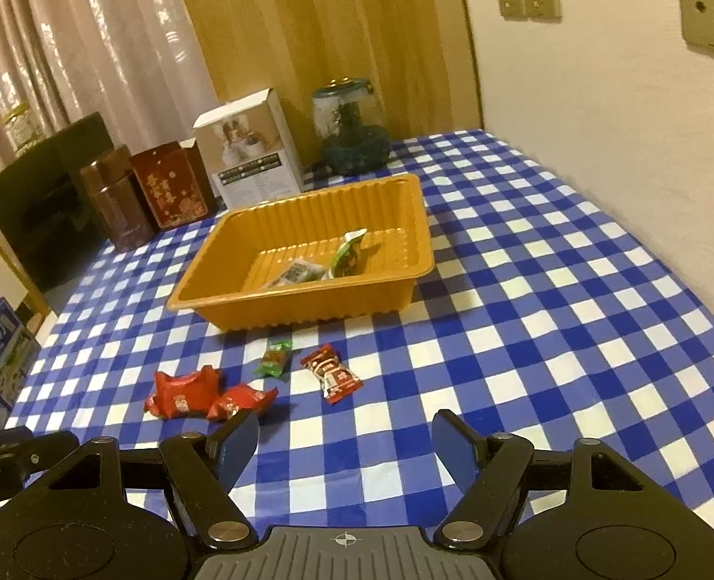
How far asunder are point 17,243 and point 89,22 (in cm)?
98.4

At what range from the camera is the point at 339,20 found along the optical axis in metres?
0.609

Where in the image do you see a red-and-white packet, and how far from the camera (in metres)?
(333,373), 0.330 metres

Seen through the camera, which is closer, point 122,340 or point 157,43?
point 122,340

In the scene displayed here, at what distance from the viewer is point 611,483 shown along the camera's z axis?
2.67 inches

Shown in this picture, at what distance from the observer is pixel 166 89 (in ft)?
4.354

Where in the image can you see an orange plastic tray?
(197,299)

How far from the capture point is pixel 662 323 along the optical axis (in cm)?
29.3

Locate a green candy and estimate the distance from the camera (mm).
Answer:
[275, 360], 356 mm

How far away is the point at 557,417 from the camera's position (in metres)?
0.259

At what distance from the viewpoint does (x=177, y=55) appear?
4.040 feet

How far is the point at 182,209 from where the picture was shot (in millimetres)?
677

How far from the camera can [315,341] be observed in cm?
38.2

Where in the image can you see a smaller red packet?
(240, 403)

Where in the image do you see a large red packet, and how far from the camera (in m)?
[184, 395], 0.326 m

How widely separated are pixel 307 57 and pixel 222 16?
0.180 metres

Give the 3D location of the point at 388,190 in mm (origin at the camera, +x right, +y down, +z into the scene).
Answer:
(40, -125, 490)

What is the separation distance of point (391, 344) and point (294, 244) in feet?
0.789

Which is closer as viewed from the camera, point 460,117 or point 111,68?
point 460,117

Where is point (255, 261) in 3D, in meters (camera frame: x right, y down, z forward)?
(-0.137, -0.040, 0.532)

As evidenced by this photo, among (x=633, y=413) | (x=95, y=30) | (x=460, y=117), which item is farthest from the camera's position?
(x=95, y=30)

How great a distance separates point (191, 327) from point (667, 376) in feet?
1.632
